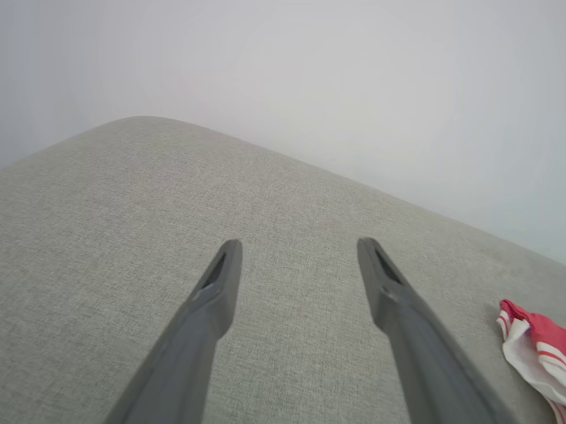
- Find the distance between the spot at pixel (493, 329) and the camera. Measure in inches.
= 10.1
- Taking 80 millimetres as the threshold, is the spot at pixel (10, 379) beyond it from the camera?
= Yes.
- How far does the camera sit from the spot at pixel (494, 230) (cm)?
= 63.4
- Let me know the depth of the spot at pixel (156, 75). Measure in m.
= 0.571
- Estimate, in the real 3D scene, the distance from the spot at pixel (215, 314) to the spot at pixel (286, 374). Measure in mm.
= 132
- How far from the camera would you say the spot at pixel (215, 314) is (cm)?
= 8.1
